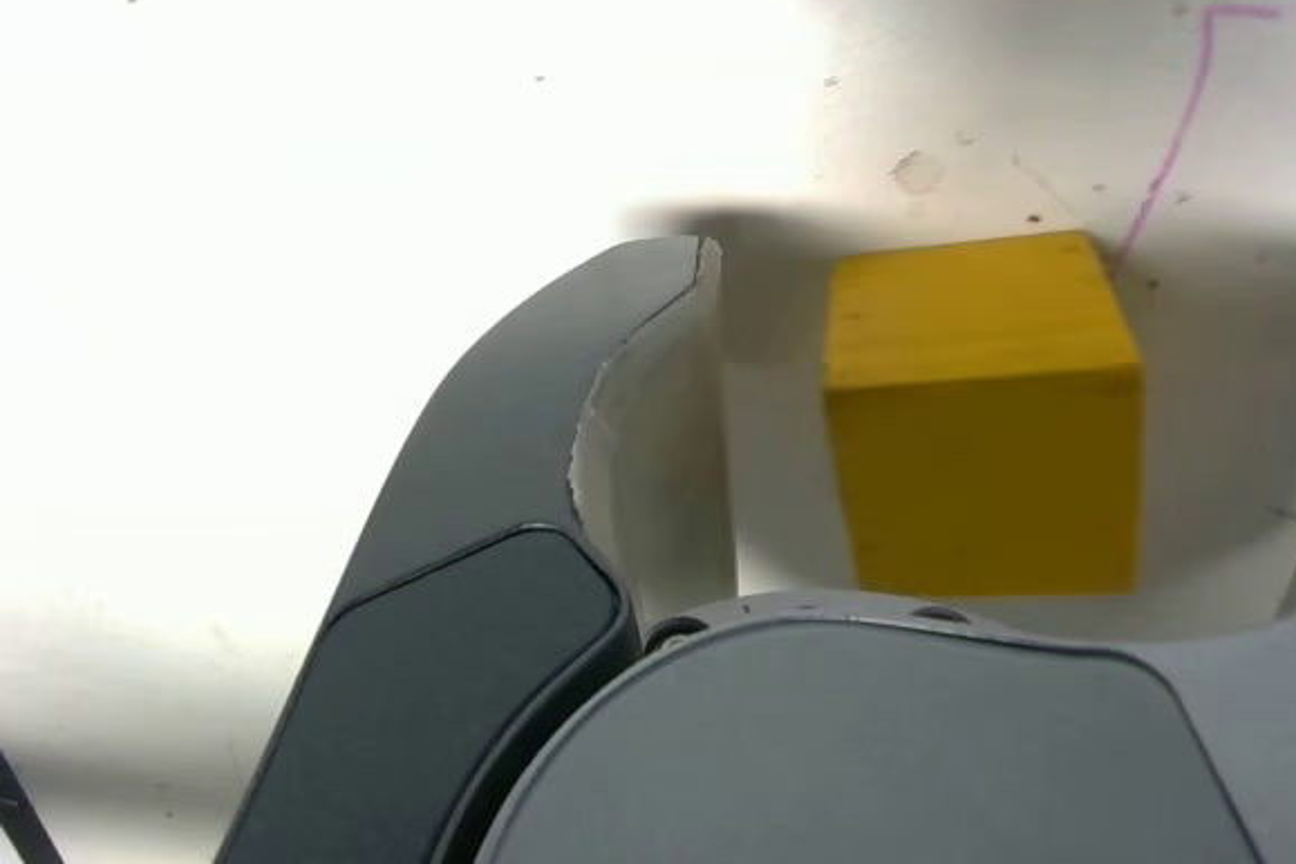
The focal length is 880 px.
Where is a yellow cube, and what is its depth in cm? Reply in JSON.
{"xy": [983, 406], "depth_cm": 11.2}
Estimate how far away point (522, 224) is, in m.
0.16
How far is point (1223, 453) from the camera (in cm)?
15.6
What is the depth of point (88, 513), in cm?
22.2
